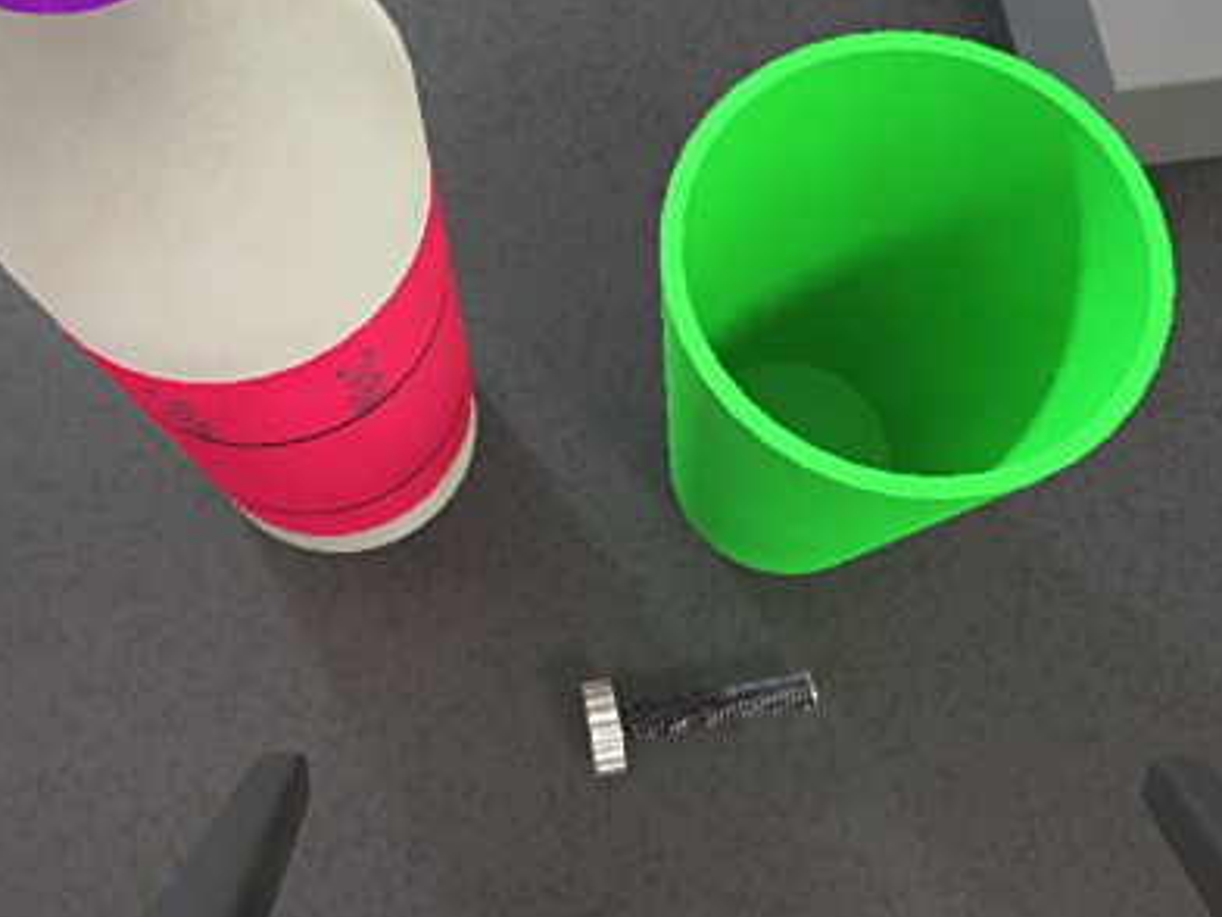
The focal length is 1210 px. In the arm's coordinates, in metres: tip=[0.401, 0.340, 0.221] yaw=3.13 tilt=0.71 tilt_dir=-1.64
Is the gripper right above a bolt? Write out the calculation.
Bolt: pixel (684, 712)
Going straight down, the gripper lands at: (625, 806)
Gap right in the image ≈ 0.012 m
Gap up in the image ≈ 0.018 m
Image right, in the arm's axes = (cos(yaw), sin(yaw)) = (cos(3.13), sin(3.13)) = (-1.000, 0.012)
Image up, in the arm's axes = (-sin(yaw), cos(yaw)) = (-0.012, -1.000)
Move = gap right * image right + gap up * image up = 0.012 * (-1.000, 0.012) + 0.018 * (-0.012, -1.000) = (-0.012, -0.018) m
Goal = tip + move = (0.401, 0.340) + (-0.012, -0.018) = (0.389, 0.322) m
Length of the move = sqrt((-0.012)^2 + (-0.018)^2) = 0.022 m
Lined up (within 0.02 m)? 0.022 >= 0.02, so no
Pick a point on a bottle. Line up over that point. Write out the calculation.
Bottle: pixel (169, 95)
Going straight down, the gripper lands at: (625, 806)
Gap right in the image ≈ -0.056 m
Gap up in the image ≈ 0.069 m
Image right, in the arm's axes = (cos(yaw), sin(yaw)) = (cos(3.13), sin(3.13)) = (-1.000, 0.012)
Image up, in the arm's axes = (-sin(yaw), cos(yaw)) = (-0.012, -1.000)
Move = gap right * image right + gap up * image up = -0.056 * (-1.000, 0.012) + 0.069 * (-0.012, -1.000) = (0.055, -0.070) m
Goal = tip + move = (0.401, 0.340) + (0.055, -0.070) = (0.456, 0.270) m
Length of the move = sqrt(0.055^2 + (-0.070)^2) = 0.089 m
Already lined up (within 0.02 m)? 0.089 >= 0.02, so no
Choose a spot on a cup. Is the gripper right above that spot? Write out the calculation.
Cup: pixel (896, 294)
Going straight down, the gripper lands at: (625, 806)
Gap right in the image ≈ 0.052 m
Gap up in the image ≈ 0.098 m
Image right, in the arm's axes = (cos(yaw), sin(yaw)) = (cos(3.13), sin(3.13)) = (-1.000, 0.012)
Image up, in the arm's axes = (-sin(yaw), cos(yaw)) = (-0.012, -1.000)
Move = gap right * image right + gap up * image up = 0.052 * (-1.000, 0.012) + 0.098 * (-0.012, -1.000) = (-0.053, -0.097) m
Goal = tip + move = (0.401, 0.340) + (-0.053, -0.097) = (0.348, 0.243) m
Length of the move = sqrt((-0.053)^2 + (-0.097)^2) = 0.111 m
Lined up (within 0.02 m)? 0.111 >= 0.02, so no
